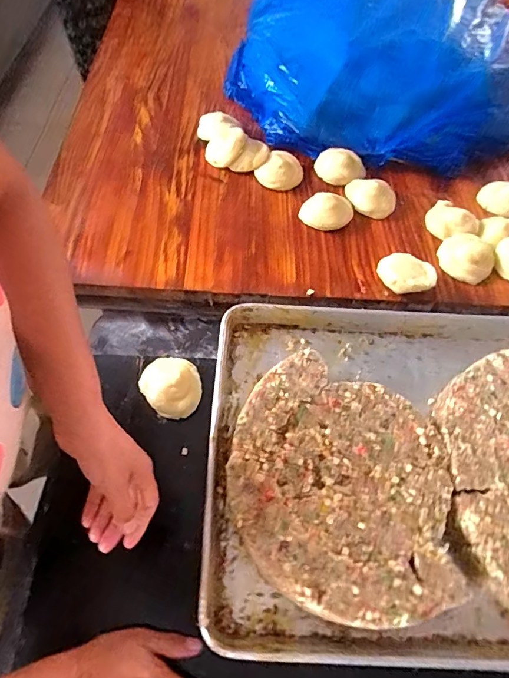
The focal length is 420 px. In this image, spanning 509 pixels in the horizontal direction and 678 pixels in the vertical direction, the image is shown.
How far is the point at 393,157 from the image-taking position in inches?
30.66

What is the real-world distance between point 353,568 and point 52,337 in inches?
14.58

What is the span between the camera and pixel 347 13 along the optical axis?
31.77 inches

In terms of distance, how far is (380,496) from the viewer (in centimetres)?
47.7

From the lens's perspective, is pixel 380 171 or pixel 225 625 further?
pixel 380 171

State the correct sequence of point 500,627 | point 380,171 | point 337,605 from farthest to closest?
point 380,171
point 500,627
point 337,605

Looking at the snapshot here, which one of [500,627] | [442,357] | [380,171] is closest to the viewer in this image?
[500,627]

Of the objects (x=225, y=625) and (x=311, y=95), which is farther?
(x=311, y=95)

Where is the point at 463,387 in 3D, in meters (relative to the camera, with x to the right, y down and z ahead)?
(0.268, 0.061, 0.547)

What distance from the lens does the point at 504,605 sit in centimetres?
47.2

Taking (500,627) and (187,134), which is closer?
(500,627)

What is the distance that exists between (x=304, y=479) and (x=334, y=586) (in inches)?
4.12

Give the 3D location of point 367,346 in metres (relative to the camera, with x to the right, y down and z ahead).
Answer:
(0.167, 0.011, 0.632)

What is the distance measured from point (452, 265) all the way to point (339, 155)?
0.912 feet

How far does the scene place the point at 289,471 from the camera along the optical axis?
47.8 cm

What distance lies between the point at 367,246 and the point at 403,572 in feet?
1.520

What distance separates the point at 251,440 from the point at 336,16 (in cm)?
83.2

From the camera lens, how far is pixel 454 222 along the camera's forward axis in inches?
27.24

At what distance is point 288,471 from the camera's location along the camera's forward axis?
0.478m

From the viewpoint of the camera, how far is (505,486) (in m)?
0.492

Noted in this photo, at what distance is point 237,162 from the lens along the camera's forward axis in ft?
2.462

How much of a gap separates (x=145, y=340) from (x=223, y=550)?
310mm

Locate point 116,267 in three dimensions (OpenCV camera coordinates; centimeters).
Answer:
(-21.0, -11.0, 63.7)
